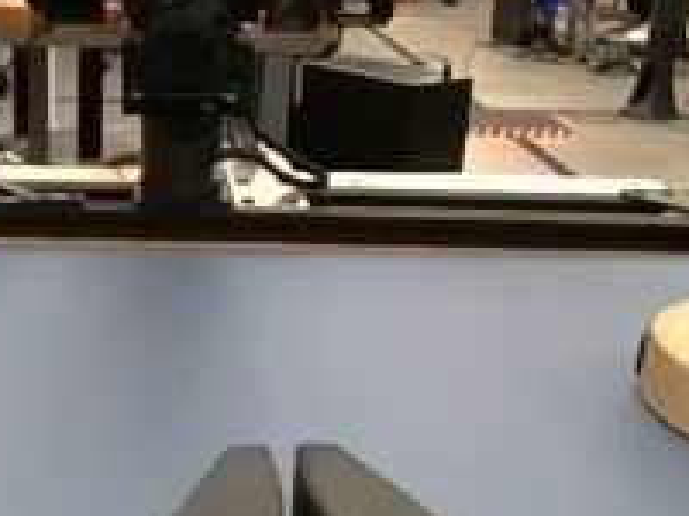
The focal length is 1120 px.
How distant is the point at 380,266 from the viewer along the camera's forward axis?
0.722 m

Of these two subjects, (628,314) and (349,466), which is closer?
(349,466)

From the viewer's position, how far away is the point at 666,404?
0.539 metres

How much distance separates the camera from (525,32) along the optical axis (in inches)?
218.09

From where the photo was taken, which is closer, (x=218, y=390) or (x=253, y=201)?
(x=218, y=390)

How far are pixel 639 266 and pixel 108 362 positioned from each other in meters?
0.369

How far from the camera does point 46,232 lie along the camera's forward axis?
0.731m

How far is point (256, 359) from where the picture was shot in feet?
1.871

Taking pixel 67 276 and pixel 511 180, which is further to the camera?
pixel 511 180

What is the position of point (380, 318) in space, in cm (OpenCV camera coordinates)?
(1.8, 3.4, 63.6)

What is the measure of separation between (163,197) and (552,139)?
12.855ft

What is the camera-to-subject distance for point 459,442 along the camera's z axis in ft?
1.651

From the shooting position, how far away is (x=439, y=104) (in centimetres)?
290.2

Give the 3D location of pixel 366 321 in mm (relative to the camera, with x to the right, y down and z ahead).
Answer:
(10, 36, 634)

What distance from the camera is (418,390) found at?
0.550 metres

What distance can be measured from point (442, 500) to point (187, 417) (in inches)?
4.76

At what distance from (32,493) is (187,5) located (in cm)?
24.5

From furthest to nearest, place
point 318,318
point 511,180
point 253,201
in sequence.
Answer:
1. point 511,180
2. point 253,201
3. point 318,318

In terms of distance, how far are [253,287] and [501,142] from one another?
12.027 feet

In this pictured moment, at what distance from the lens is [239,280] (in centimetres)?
68.2

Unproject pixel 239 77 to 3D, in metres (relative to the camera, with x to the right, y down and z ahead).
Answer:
(-0.068, -0.114, 0.714)

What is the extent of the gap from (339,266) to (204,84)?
14.2 centimetres

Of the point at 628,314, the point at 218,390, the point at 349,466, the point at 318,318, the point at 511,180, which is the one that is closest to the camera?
the point at 349,466
